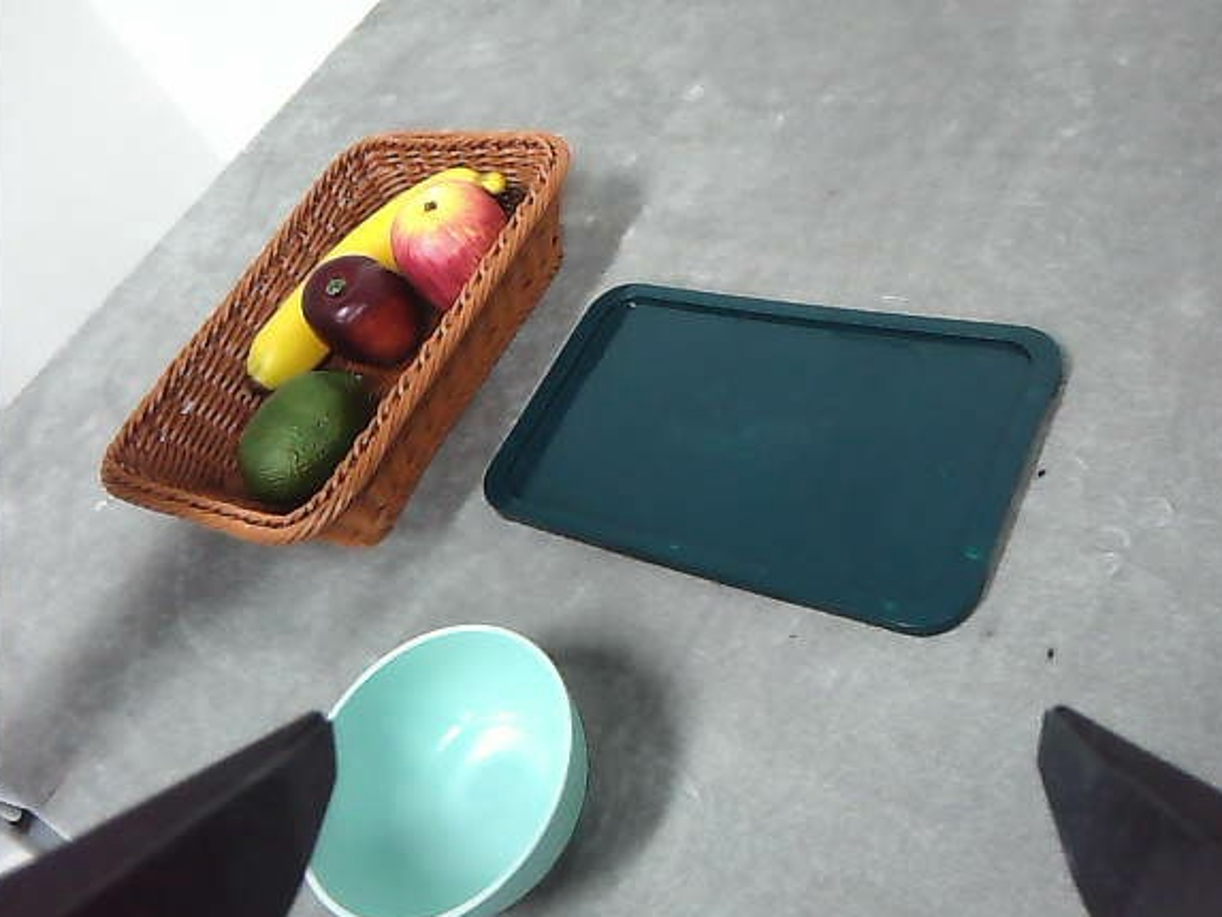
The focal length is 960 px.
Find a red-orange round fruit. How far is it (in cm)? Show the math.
Pixel: (446, 235)
Opposite edges: (409, 280), (479, 183)
Apparent size = √((479 − 409)² + (280 − 183)²) = 120 px
Real size ≈ 6.9 cm
Distance = focal length × real size ÷ apparent size = 960 × 6.9 ÷ 120 = 55.2 cm
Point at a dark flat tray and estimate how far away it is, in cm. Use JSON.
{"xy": [788, 448], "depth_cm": 46.6}
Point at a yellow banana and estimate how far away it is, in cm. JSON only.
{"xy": [286, 342], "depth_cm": 57.0}
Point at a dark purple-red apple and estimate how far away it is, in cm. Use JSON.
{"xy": [365, 308], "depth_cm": 54.6}
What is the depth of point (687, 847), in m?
0.38
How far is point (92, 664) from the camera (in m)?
0.55
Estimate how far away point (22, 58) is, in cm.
70.3
